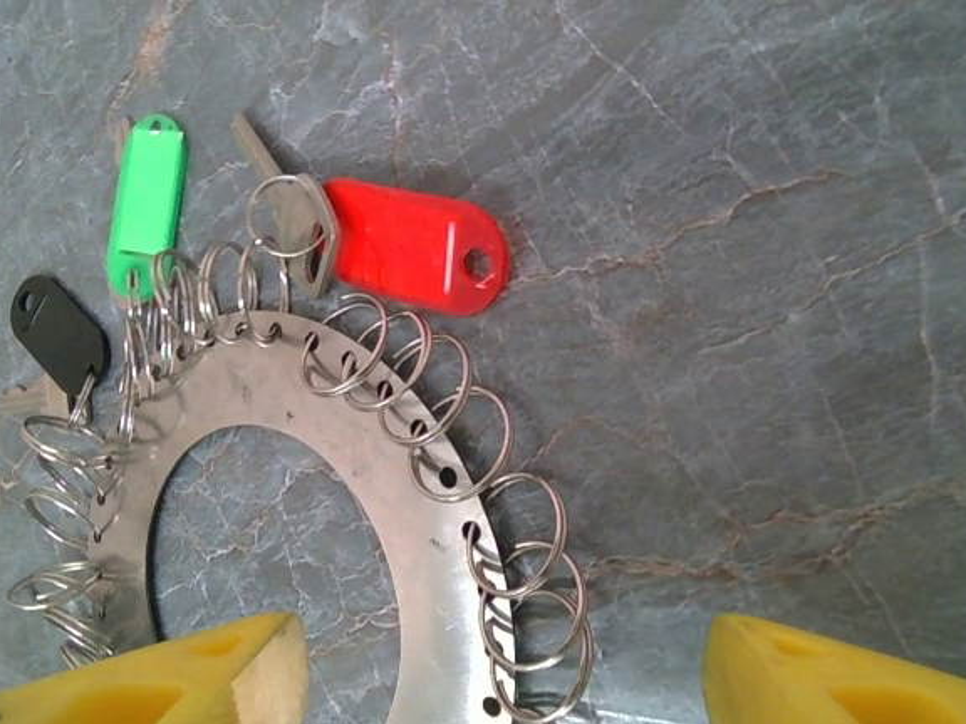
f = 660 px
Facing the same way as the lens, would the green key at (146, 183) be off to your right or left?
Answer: left
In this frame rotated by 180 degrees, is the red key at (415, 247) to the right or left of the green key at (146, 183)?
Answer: left
